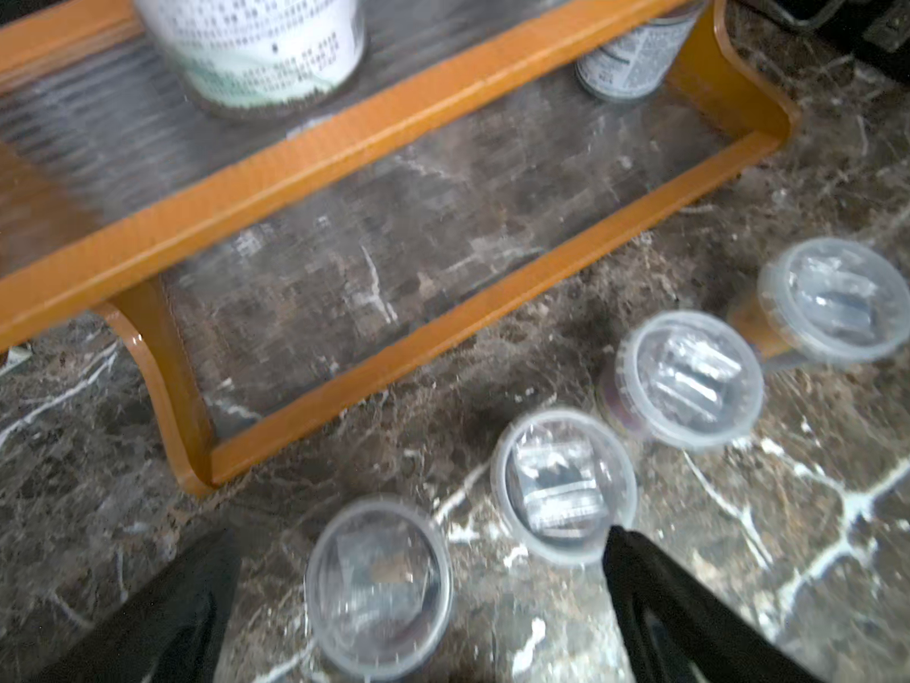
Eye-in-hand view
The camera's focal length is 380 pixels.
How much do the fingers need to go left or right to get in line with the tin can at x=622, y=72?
158 mm right
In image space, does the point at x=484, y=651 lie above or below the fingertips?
Below
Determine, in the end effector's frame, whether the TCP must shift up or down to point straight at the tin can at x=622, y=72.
Up
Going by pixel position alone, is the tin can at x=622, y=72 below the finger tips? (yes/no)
No
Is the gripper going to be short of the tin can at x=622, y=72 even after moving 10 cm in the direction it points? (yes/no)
Yes
